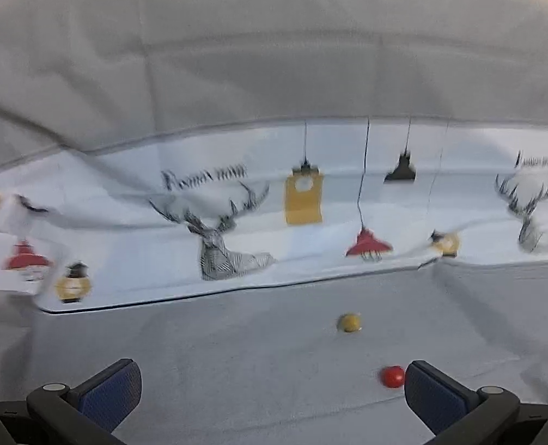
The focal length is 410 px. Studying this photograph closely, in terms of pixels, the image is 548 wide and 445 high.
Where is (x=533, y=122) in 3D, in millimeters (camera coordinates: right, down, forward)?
(471, -195, 618)

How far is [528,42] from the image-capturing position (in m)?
0.541

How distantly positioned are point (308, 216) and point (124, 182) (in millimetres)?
302

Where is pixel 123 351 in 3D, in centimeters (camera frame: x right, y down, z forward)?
(-21.0, 17.6, 51.7)

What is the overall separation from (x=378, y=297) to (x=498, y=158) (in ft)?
1.109

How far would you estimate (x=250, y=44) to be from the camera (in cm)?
50.0

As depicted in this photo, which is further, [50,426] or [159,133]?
[159,133]

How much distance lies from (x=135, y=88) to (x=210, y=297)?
1.039 ft

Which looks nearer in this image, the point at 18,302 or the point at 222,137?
the point at 18,302

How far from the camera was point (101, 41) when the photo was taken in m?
0.459

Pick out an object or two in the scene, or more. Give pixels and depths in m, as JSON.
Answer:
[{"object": "red fruit", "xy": [392, 377], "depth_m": 0.503}]

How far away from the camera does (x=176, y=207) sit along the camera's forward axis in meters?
0.623

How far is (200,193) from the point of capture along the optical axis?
2.017 feet

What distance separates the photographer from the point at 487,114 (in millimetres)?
595

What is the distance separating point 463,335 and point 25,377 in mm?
651

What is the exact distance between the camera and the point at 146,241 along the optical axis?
634 millimetres

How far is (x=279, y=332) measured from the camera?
0.556 meters
